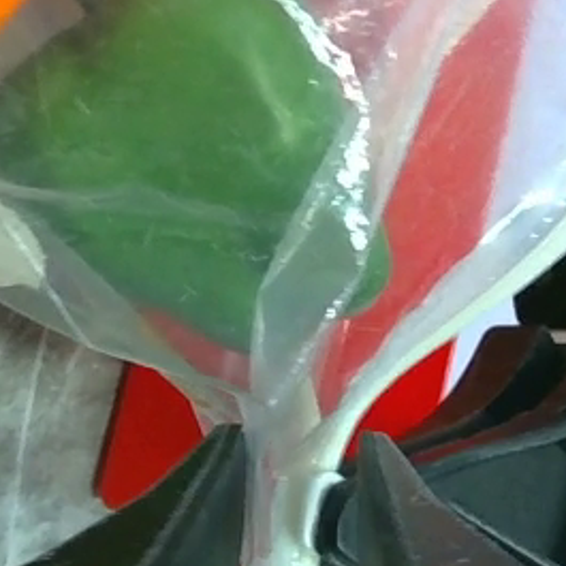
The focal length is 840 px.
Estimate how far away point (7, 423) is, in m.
0.256
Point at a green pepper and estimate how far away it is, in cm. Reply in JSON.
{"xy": [193, 116], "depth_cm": 12.3}
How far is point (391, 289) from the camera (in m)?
0.142
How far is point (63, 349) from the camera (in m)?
0.275
